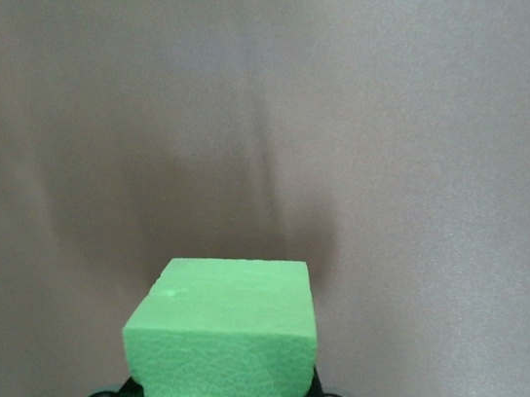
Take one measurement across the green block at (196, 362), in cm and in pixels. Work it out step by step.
Real size ≈ 5.8 cm
Edge pixels: (128, 362), (314, 362)
Size in pixels = 314 - 128 = 186 px
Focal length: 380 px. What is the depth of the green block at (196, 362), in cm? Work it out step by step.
Distance = focal length · real size / size in pixels = 380 · 5.8 / 186 = 11.8 cm
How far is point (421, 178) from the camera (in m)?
0.17
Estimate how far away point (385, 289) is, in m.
0.18
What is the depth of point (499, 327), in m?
0.18
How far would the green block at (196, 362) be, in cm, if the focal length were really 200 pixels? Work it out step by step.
Distance = focal length · real size / size in pixels = 200 · 5.8 / 186 = 6.2 cm
